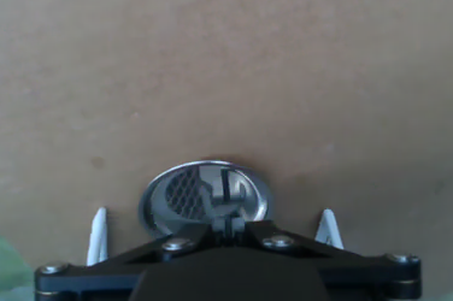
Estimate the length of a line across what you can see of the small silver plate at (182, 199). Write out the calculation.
Real span ≈ 5.9 cm
Opposite edges: (139, 206), (265, 184)
Apparent span = √((265 - 139)² + (206 - 184)²) = 128 px
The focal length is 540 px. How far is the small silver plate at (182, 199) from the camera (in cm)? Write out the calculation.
Depth = focal length · real span / apparent span = 540 · 5.9 / 128 = 24.9 cm
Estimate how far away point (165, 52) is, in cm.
20.8
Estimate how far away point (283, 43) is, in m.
0.210
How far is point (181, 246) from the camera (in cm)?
13.2
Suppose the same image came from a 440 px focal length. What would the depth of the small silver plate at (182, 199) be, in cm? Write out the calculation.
Depth = focal length · real span / apparent span = 440 · 5.9 / 128 = 20.3 cm
